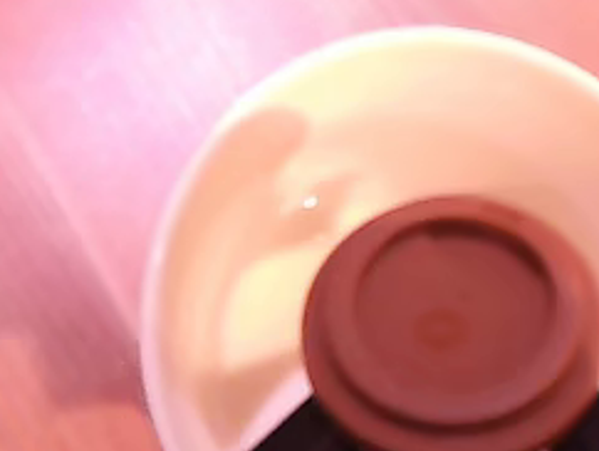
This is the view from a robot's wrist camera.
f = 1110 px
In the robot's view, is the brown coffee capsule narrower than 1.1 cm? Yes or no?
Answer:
No.
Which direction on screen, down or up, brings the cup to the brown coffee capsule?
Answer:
down
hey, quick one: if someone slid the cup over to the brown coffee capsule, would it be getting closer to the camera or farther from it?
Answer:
closer
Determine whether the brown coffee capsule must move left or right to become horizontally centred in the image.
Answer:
left
